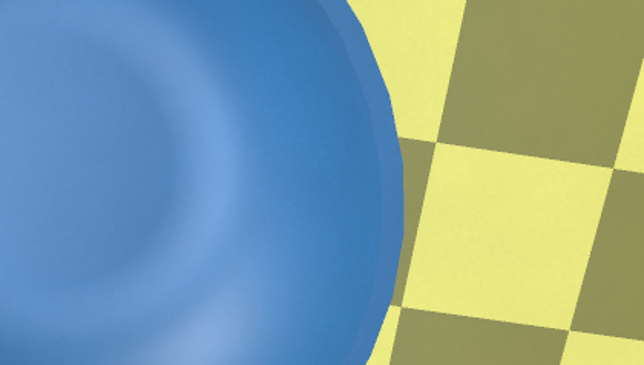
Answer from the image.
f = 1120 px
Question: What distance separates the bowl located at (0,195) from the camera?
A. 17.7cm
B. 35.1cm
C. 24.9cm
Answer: A

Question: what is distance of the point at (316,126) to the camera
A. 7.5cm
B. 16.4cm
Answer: B

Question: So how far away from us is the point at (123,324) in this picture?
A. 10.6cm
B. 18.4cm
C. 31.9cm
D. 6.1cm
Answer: B

